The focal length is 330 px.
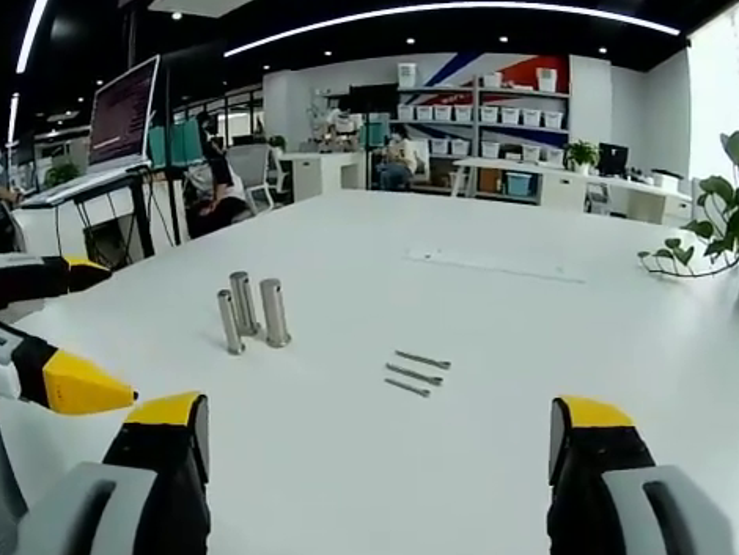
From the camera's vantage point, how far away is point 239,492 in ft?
0.53

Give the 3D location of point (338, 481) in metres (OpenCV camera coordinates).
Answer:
(-0.018, 0.127, 0.177)

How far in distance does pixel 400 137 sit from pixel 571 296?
4.66 meters

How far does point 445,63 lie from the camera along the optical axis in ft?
15.42

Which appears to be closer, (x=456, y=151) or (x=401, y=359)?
(x=401, y=359)

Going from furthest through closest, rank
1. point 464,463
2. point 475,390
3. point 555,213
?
point 555,213
point 475,390
point 464,463

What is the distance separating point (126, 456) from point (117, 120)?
0.82m

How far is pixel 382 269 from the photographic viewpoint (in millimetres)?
490

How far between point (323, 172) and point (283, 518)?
11.478ft

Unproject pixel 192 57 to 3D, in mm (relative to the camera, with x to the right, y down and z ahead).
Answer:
(-1026, -1257, 1412)

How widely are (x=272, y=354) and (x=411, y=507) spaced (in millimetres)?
191

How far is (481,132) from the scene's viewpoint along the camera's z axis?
4522 mm

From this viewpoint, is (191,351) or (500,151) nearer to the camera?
(191,351)

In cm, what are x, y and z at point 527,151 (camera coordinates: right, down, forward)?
(234.5, -181.2, 426.4)

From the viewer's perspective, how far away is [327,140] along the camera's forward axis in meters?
4.50

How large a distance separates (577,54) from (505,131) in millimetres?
1944

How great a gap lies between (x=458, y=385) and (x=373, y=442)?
0.09 m

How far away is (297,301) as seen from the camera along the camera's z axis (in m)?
0.40

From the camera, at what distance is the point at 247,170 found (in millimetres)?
2513

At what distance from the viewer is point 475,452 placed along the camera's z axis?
0.20 meters

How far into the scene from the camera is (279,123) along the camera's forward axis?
553.8cm

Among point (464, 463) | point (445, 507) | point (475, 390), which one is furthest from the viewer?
point (475, 390)

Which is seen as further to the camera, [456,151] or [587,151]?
[456,151]
